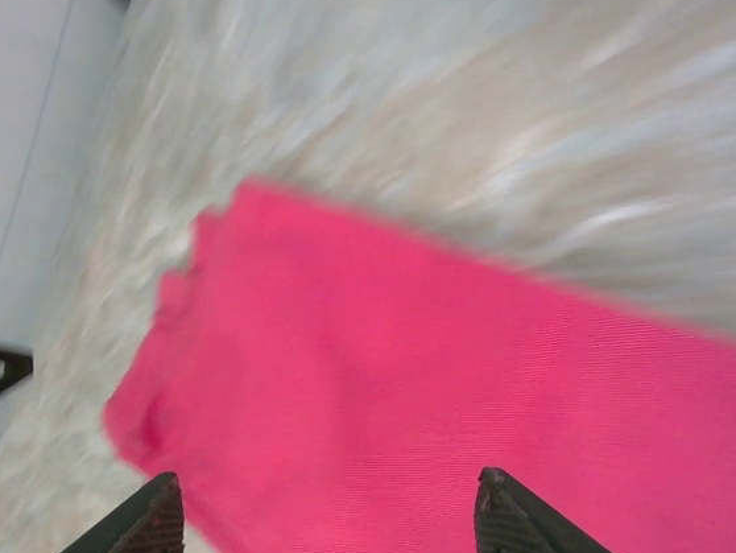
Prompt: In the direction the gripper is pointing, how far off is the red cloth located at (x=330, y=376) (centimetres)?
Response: 18.4 centimetres

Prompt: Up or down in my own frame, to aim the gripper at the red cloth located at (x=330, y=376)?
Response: down

